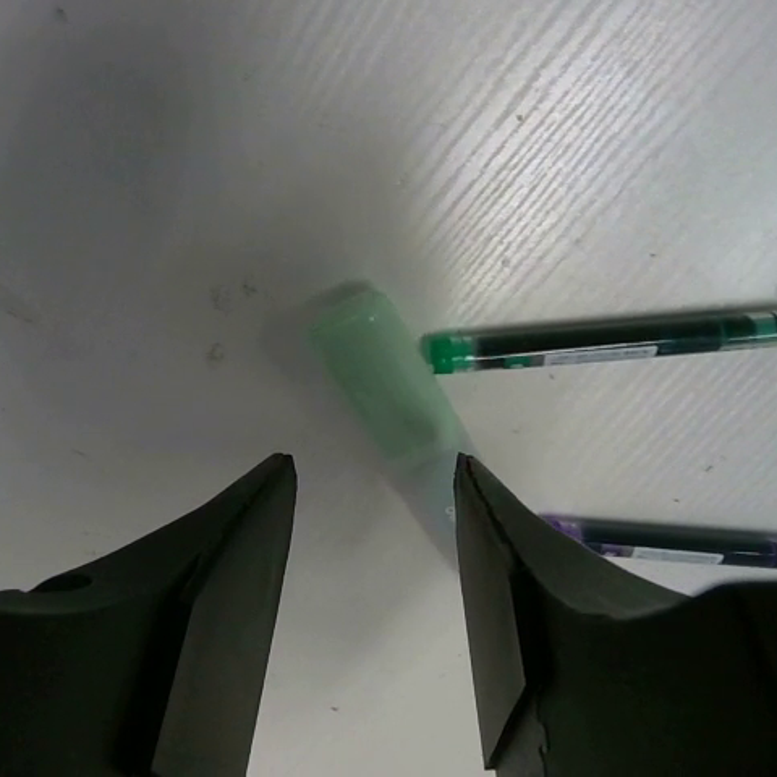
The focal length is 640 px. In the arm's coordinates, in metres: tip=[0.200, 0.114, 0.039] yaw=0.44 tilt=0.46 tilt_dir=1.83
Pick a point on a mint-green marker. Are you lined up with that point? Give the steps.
Mint-green marker: pixel (384, 389)
Where the gripper would land: (368, 415)
Error right in the picture ≈ 0.004 m
Error up in the picture ≈ 0.008 m
Picture right, in the arm's axes = (cos(yaw), sin(yaw)) = (cos(0.44), sin(0.44)) = (0.905, 0.426)
Picture up, in the arm's axes = (-sin(yaw), cos(yaw)) = (-0.426, 0.905)
Move = error right × picture right + error up × picture up = 0.004 × (0.905, 0.426) + 0.008 × (-0.426, 0.905) = (0.000, 0.009) m
Target = tip + move = (0.200, 0.114) + (0.000, 0.009) = (0.200, 0.123) m
Distance to move = √(0.000² + 0.009²) = 0.009 m
Lined up (within 0.02 m)? 0.009 < 0.02, so yes
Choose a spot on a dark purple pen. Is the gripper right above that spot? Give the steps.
Dark purple pen: pixel (708, 554)
Where the gripper would land: (368, 415)
Error right in the picture ≈ 0.107 m
Error up in the picture ≈ -0.049 m
Picture right, in the arm's axes = (cos(yaw), sin(yaw)) = (cos(0.44), sin(0.44)) = (0.905, 0.426)
Picture up, in the arm's axes = (-sin(yaw), cos(yaw)) = (-0.426, 0.905)
Move = error right × picture right + error up × picture up = 0.107 × (0.905, 0.426) + (-0.049) × (-0.426, 0.905) = (0.118, 0.001) m
Target = tip + move = (0.200, 0.114) + (0.118, 0.001) = (0.318, 0.115) m
Distance to move = √(0.118² + 0.001²) = 0.118 m
Lined up (within 0.02 m)? 0.118 ≥ 0.02, so no
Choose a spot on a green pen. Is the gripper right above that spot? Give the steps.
Green pen: pixel (643, 339)
Where the gripper would land: (368, 415)
Error right in the picture ≈ 0.072 m
Error up in the picture ≈ 0.024 m
Picture right, in the arm's axes = (cos(yaw), sin(yaw)) = (cos(0.44), sin(0.44)) = (0.905, 0.426)
Picture up, in the arm's axes = (-sin(yaw), cos(yaw)) = (-0.426, 0.905)
Move = error right × picture right + error up × picture up = 0.072 × (0.905, 0.426) + 0.024 × (-0.426, 0.905) = (0.055, 0.052) m
Target = tip + move = (0.200, 0.114) + (0.055, 0.052) = (0.255, 0.166) m
Distance to move = √(0.055² + 0.052²) = 0.076 m
Lined up (within 0.02 m)? 0.076 ≥ 0.02, so no
